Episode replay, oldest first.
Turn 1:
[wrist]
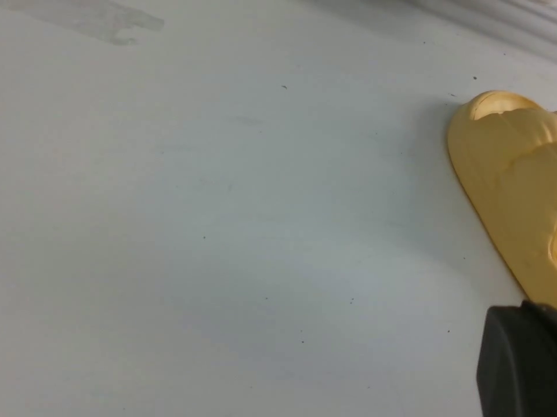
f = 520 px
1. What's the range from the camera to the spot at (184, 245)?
Estimated at 238 millimetres.
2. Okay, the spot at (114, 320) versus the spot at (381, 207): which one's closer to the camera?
the spot at (114, 320)
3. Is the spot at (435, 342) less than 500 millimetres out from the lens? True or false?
True.
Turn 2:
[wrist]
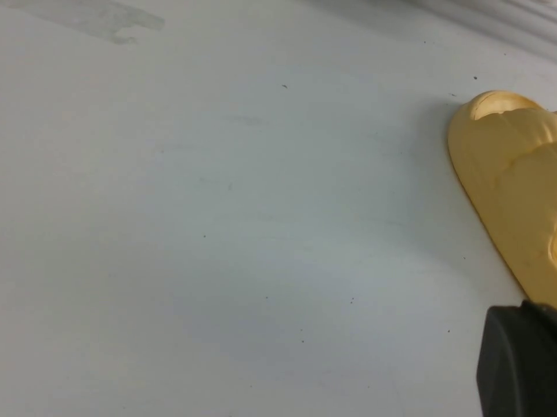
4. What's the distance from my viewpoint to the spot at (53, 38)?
Approximately 305 millimetres.
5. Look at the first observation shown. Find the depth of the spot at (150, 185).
255 millimetres, roughly.
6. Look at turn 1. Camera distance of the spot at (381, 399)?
Somewhere near 212 millimetres.
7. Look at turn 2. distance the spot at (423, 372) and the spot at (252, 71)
The distance is about 213 millimetres.
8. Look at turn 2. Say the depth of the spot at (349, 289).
I'd estimate 245 millimetres.
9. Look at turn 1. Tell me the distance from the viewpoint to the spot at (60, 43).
It's 306 millimetres away.
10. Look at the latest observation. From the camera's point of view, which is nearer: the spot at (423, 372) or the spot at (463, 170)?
The spot at (423, 372), by the look of it.
